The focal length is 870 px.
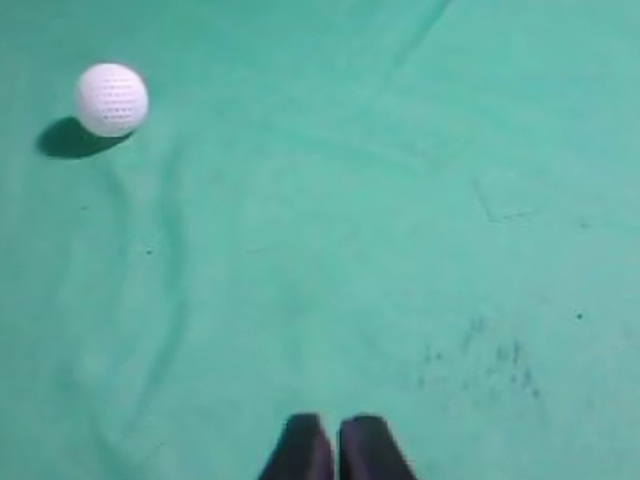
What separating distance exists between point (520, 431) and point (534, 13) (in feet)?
0.952

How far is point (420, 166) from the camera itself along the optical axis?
45.4 centimetres

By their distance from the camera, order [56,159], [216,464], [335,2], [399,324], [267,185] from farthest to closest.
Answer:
[335,2]
[56,159]
[267,185]
[399,324]
[216,464]

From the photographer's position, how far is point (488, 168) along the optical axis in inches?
17.57

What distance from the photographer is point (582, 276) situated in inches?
15.39

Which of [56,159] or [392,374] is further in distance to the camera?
[56,159]

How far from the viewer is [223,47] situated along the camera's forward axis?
0.555m

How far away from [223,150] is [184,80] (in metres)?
0.076

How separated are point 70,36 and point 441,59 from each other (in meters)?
0.254

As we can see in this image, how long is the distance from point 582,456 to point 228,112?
279 millimetres

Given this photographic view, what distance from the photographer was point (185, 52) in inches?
21.90

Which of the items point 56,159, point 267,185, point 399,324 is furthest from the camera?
point 56,159

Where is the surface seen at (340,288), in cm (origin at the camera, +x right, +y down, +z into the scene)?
(1.0, 2.3, 40.4)

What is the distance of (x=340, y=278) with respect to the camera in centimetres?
40.9

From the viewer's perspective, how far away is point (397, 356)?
0.375 meters

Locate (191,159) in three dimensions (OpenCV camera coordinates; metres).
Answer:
(-0.071, -0.045, 0.483)

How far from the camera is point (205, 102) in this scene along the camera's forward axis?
0.516 metres

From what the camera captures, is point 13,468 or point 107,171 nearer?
point 13,468

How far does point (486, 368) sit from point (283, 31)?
0.285m

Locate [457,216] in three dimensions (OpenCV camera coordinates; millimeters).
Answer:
(68, -12, 426)

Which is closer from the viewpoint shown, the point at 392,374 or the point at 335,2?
the point at 392,374

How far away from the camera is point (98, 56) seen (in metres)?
0.567

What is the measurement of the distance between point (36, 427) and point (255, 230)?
0.447ft
